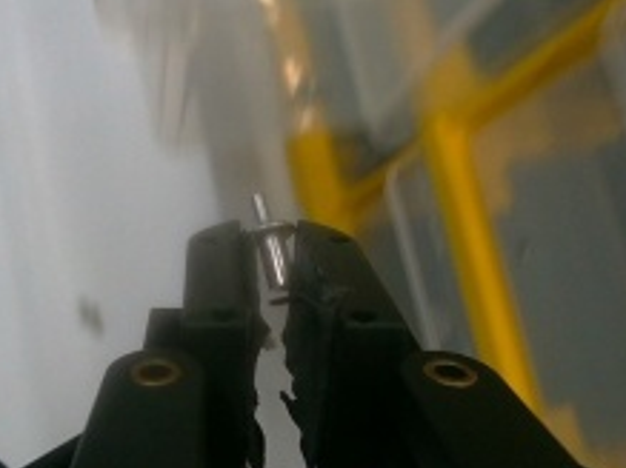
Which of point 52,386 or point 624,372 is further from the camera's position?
point 52,386

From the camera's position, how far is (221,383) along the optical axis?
0.078 metres

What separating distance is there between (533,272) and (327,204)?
119 millimetres

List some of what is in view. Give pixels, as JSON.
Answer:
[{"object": "open drawer", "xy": [172, 35]}, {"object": "small metal screw", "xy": [267, 246]}]

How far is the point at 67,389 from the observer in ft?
0.856

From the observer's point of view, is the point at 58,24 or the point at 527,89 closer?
the point at 527,89

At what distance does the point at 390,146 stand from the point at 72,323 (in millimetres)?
157

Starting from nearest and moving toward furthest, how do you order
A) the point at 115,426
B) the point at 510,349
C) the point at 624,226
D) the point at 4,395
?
the point at 115,426
the point at 624,226
the point at 510,349
the point at 4,395

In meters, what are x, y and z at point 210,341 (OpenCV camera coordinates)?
(-0.013, 0.014, 0.077)

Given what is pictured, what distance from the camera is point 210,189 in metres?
0.304

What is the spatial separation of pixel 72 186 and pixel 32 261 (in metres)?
0.040

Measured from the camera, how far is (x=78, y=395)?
0.859 feet

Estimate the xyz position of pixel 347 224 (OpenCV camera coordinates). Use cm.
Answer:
(1.4, -0.4, 29.3)

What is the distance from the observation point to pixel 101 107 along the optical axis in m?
0.296

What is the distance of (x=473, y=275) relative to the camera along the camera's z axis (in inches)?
8.03

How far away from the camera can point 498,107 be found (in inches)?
7.60

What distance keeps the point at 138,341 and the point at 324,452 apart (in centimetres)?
21.3

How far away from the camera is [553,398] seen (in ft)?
0.630
